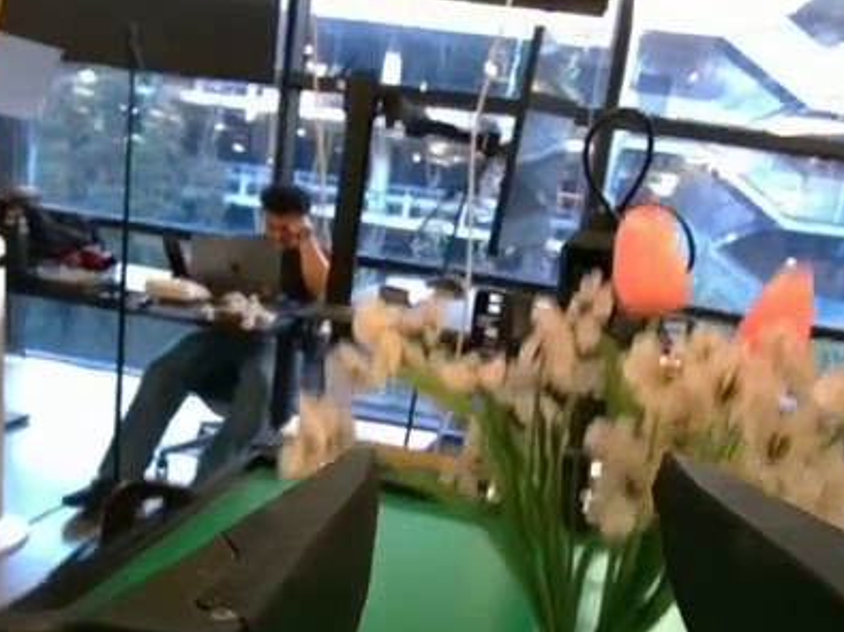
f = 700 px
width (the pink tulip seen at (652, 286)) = 1.3 inches.
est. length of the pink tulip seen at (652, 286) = 2.1 inches.
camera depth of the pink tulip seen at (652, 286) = 12.5 inches.
